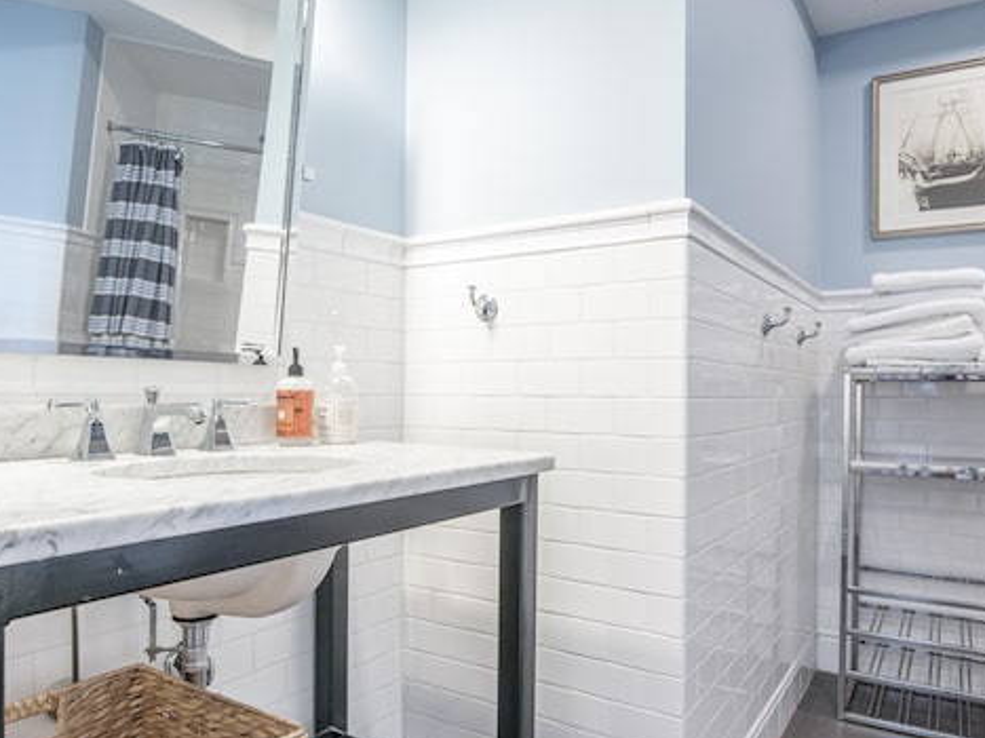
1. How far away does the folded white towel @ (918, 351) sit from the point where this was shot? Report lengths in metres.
2.534 metres
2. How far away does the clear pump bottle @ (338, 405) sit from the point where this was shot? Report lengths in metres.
1.809 metres
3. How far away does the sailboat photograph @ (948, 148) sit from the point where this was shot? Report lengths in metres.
2.844 metres
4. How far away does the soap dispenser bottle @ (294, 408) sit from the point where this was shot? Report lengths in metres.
1.733 metres
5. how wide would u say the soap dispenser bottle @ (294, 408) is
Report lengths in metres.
0.079 metres
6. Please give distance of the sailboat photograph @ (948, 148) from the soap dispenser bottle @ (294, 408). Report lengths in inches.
89.2 inches
